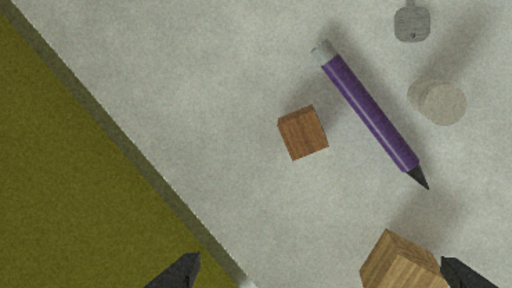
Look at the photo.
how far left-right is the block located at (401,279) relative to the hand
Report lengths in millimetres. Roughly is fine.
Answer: 65 millimetres right
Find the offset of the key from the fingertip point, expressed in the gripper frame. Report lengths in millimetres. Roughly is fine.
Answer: 74 millimetres right, then 88 millimetres up, then 175 millimetres forward
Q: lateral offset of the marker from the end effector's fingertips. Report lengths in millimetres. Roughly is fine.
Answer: 44 millimetres right
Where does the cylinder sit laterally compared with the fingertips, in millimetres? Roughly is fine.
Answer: 81 millimetres right
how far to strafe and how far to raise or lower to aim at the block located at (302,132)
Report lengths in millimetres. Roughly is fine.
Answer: 2 millimetres left, then 9 millimetres up
